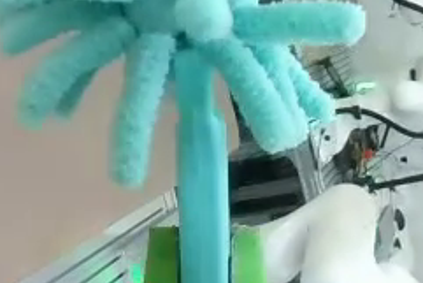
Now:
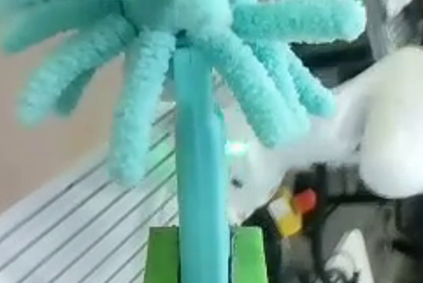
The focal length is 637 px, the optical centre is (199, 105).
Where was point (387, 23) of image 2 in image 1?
[318, 169]
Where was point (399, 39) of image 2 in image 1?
[330, 184]
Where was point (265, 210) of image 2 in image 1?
out of view
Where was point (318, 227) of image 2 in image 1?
out of view
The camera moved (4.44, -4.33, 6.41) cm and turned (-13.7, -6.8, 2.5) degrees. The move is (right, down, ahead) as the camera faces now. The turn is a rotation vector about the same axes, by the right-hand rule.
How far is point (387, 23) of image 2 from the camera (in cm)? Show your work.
Match in image 1: (318, 169)
Lens distortion: too large to triangulate
Estimated depth ≈ 201.6 cm
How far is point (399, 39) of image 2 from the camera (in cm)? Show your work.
Match in image 1: (330, 184)
Lens distortion: too large to triangulate
Estimated depth ≈ 208.7 cm
